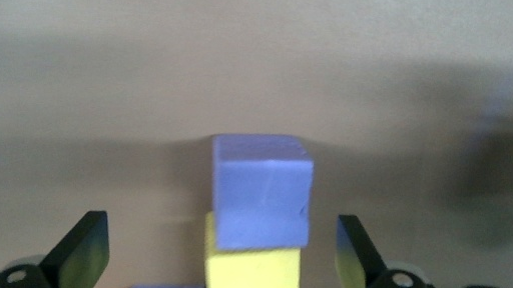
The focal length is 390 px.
Give the lateral move that would center the gripper on the yellow block at x=251, y=284. Use mm. No need to be exact. Reply in plain English.
For the yellow block at x=251, y=284: 13 millimeters right.

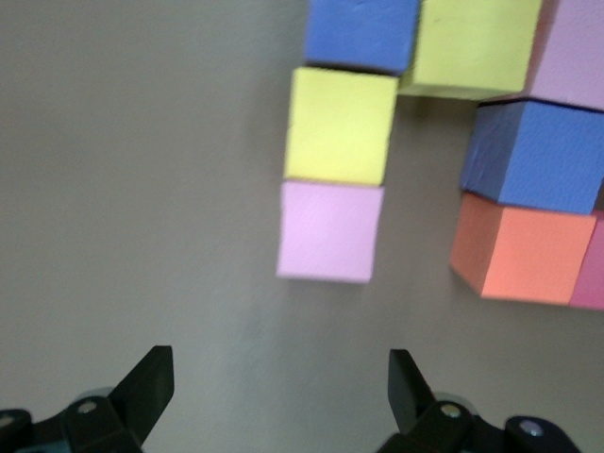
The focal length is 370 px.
Give the lateral move that would center the gripper on the purple block at x=327, y=221. Use mm. No need to be exact. Reply in plain English.
For the purple block at x=327, y=221: 24 millimeters right.

